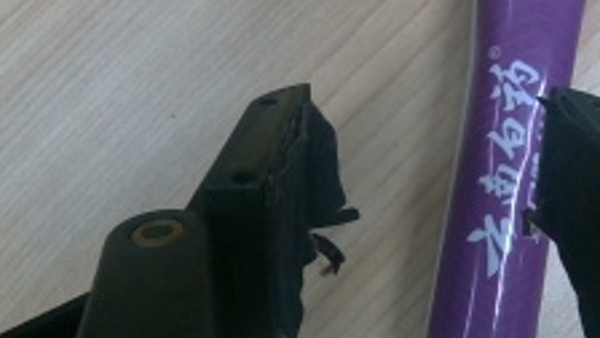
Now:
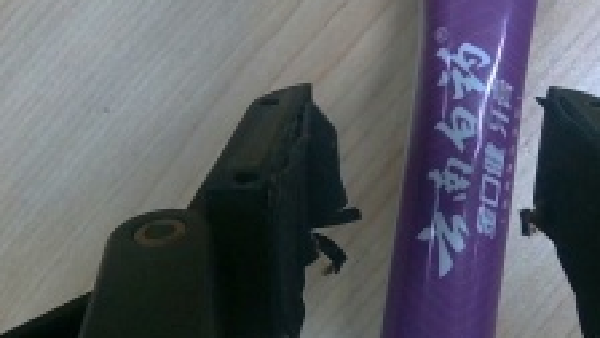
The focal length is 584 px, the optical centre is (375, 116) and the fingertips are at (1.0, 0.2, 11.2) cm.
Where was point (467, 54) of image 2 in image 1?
[518, 71]
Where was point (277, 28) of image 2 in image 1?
[338, 47]
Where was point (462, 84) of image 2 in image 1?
[512, 97]
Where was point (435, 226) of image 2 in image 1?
[485, 229]
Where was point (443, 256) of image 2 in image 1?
[491, 257]
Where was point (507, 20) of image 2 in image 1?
[554, 41]
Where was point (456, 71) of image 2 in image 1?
[508, 85]
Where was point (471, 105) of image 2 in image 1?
[521, 117]
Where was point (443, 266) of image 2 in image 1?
[491, 267]
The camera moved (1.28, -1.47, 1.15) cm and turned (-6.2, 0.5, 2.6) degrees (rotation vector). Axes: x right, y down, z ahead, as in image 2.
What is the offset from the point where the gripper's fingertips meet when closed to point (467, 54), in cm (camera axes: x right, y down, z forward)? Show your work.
In image 1: (518, 71)
Lens distortion: small
Without the rotation = (518, 71) rotated by (6.2, -0.5, -2.6) degrees = (511, 0)
Parallax in y = 0 - 54 = -54 px
Pixels from centre = 0 - 116 = -116 px
Depth = (focal length * move down - pixels from centre * move ahead) / parallax = (584 * (-1.47) - (-116) * 1.15) / (-54) = (-858.48 - (-133.4)) / (-54) = -725.08 / (-54) = 13.4 cm
Right of the camera = (x - centre x) * depth / focal length = (467 - 375) * 13.4 / 584 = 2.1 cm
Down from the camera = (y - centre y) * depth / focal length = (54 - 116) * 13.4 / 584 = -1.4 cm
From the fingertips = (right, down, depth) - fingertips = (2.1, -1.4, 13.4) - (1.0, 0.2, 11.2) = (1.1, -1.6, 2.2) cm
Between the fingers? no
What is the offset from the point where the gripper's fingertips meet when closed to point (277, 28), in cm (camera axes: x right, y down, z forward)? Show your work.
In image 1: (338, 47)
Lens distortion: small
Without the rotation = (338, 47) rotated by (6.2, -0.5, -2.6) degrees = (328, -16)
Parallax in x = 328 - 277 = 51 px
Pixels from centre = 328 - 375 = -47 px
Depth = (focal length * move right - pixels from centre * move ahead) / parallax = (584 * 1.28 - (-47) * 1.15) / 51 = (747.52 - (-54.05)) / 51 = 801.57 / 51 = 15.7 cm
Right of the camera = (x - centre x) * depth / focal length = (277 - 375) * 15.7 / 584 = -2.6 cm
Down from the camera = (y - centre y) * depth / focal length = (28 - 116) * 15.7 / 584 = -2.4 cm
From the fingertips = (right, down, depth) - fingertips = (-2.6, -2.4, 15.7) - (1.0, 0.2, 11.2) = (-3.6, -2.6, 4.5) cm
Between the fingers? no
